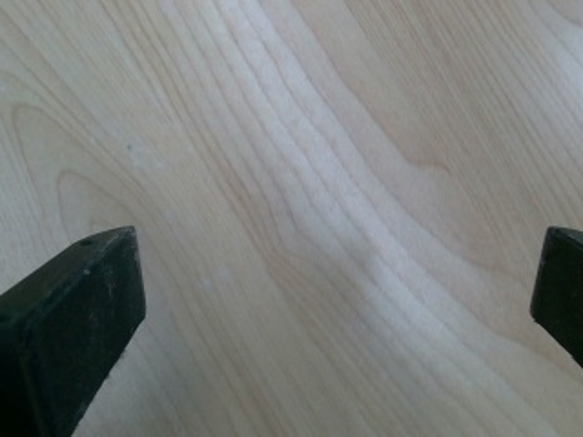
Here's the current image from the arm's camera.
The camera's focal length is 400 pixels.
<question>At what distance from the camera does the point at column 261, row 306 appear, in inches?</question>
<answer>6.0 inches</answer>
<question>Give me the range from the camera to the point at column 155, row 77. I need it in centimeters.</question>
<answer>15.4 centimeters</answer>
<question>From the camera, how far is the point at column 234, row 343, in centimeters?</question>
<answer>15.2 centimeters</answer>
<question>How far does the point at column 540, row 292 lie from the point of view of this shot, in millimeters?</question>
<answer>88 millimeters</answer>
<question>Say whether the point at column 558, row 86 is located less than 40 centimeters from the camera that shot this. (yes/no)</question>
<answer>Yes</answer>
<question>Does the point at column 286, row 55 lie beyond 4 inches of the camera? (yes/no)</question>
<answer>Yes</answer>
